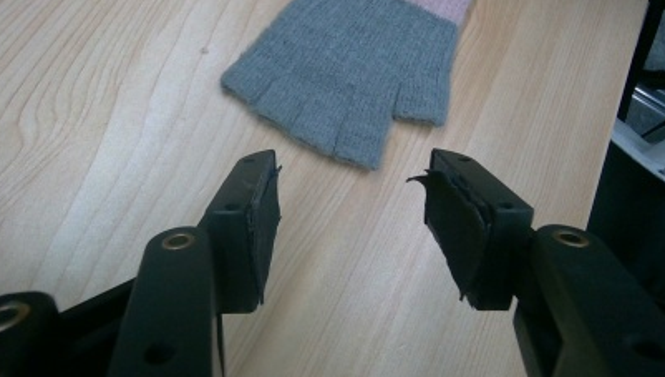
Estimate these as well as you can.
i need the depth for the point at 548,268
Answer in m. 0.068 m.
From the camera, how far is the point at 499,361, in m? 0.177 m.
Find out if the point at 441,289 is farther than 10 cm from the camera Yes.
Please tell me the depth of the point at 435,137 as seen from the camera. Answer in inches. 8.0 in.
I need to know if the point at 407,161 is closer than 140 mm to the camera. No.
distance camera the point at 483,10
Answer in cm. 23.2 cm.
